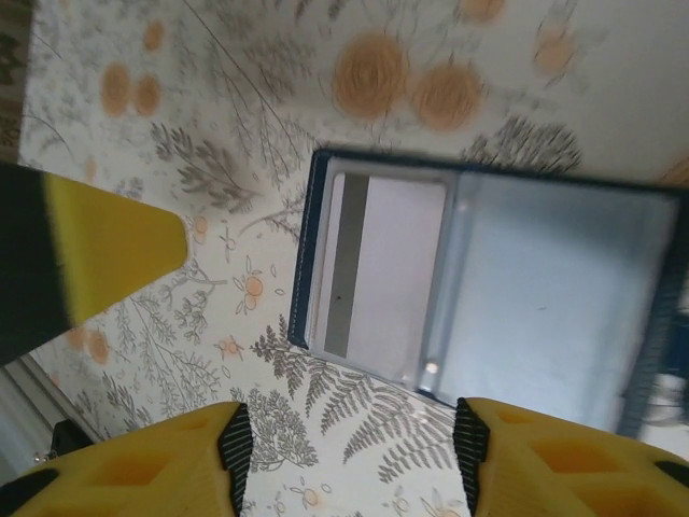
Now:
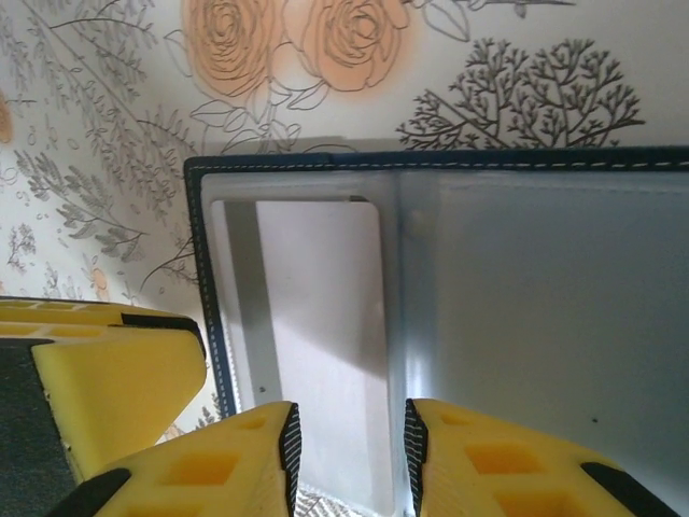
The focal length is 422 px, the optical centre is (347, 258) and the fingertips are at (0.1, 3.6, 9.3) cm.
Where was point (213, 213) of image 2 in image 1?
[335, 181]
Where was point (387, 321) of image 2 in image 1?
[436, 253]
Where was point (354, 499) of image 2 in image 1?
[390, 369]
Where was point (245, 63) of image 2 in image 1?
[373, 100]
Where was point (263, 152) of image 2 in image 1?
[372, 152]
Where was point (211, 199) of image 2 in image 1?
[335, 171]
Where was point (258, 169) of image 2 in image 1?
[372, 159]
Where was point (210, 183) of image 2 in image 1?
[334, 163]
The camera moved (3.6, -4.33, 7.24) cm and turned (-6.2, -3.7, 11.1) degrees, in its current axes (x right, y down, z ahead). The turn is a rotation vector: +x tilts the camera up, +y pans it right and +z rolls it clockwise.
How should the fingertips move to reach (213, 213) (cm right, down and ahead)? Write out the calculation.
In image 1: (335, 181)
Lens distortion: small
Without the rotation = (335, 181) rotated by (6.2, 3.7, -11.1) degrees = (343, 134)
Parallax in x = 343 - 213 = 130 px
Pixels from centre = 343 - 347 = -4 px
Depth = (focal length * move right - pixels from centre * move ahead) / parallax = (422 * 3.6 - (-4) * 7.24) / 130 = (1519.2 - (-28.96)) / 130 = 1548.16 / 130 = 11.9 cm
Right of the camera = (x - centre x) * depth / focal length = (213 - 347) * 11.9 / 422 = -3.8 cm
Down from the camera = (y - centre y) * depth / focal length = (213 - 258) * 11.9 / 422 = -1.3 cm
From the fingertips = (right, down, depth) - fingertips = (-3.8, -1.3, 11.9) - (0.1, 3.6, 9.3) = (-3.9, -4.9, 2.6) cm
Between the fingers? no
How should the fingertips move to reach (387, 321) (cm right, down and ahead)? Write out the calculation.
In image 1: (436, 253)
Lens distortion: small
Without the rotation = (436, 253) rotated by (6.2, 3.7, -11.1) degrees = (459, 187)
Parallax in y = 187 - 321 = -134 px
Pixels from centre = 187 - 258 = -71 px
Depth = (focal length * move down - pixels from centre * move ahead) / parallax = (422 * (-4.33) - (-71) * 7.24) / (-134) = (-1827.26 - (-514.04)) / (-134) = -1313.22 / (-134) = 9.8 cm
Right of the camera = (x - centre x) * depth / focal length = (387 - 347) * 9.8 / 422 = 0.9 cm
Down from the camera = (y - centre y) * depth / focal length = (321 - 258) * 9.8 / 422 = 1.5 cm
From the fingertips = (right, down, depth) - fingertips = (0.9, 1.5, 9.8) - (0.1, 3.6, 9.3) = (0.8, -2.1, 0.5) cm
Between the fingers? maybe
